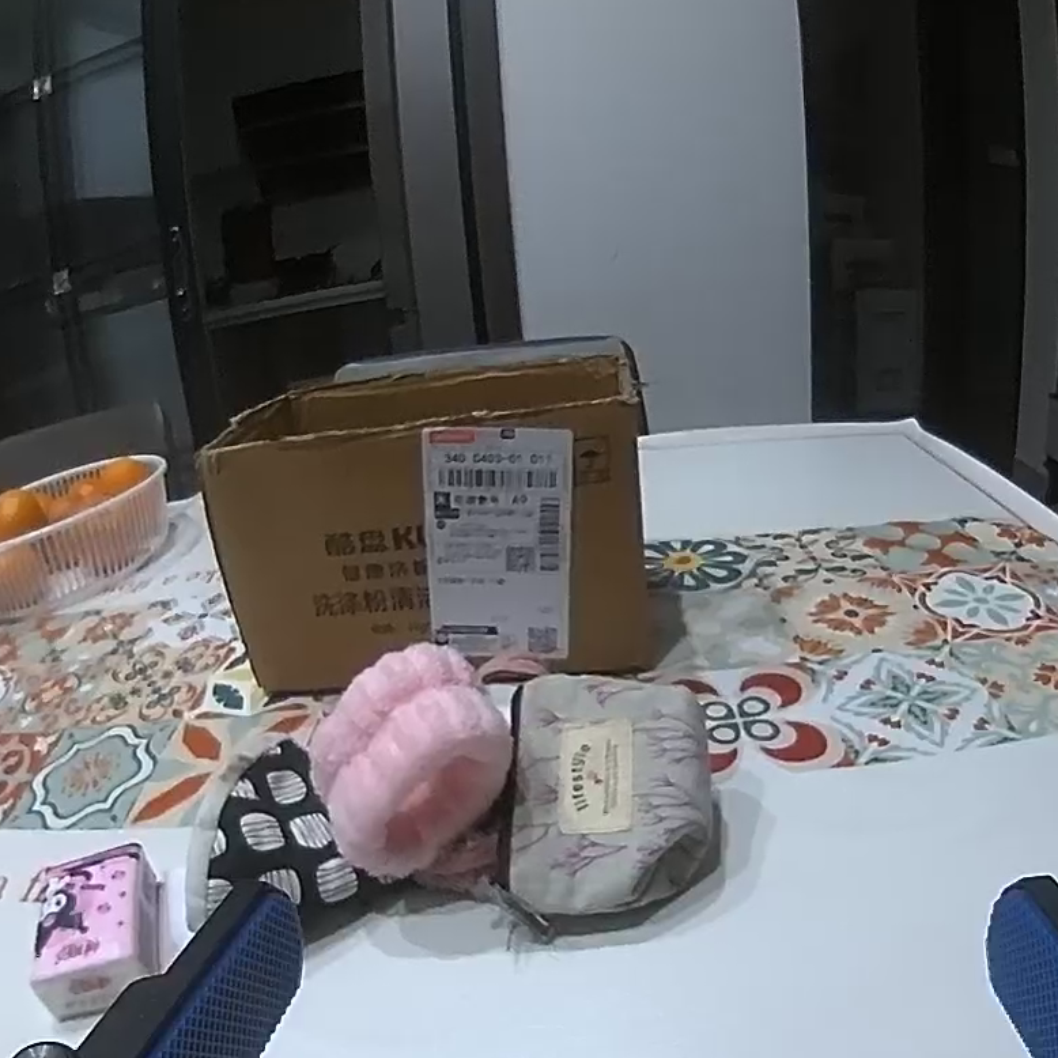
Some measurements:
Can you see an open cardboard box? (yes/no)
yes
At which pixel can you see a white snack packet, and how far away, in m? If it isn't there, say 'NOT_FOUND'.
NOT_FOUND
Can you see a grey fabric pouch? (yes/no)
yes
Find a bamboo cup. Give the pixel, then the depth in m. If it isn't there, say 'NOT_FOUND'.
NOT_FOUND
How far away does the black-and-white patterned mitt sit from the point where this was shot? If it isn't there, say 'NOT_FOUND'.
0.297 m
pink fluffy headband visible? (yes/no)
yes
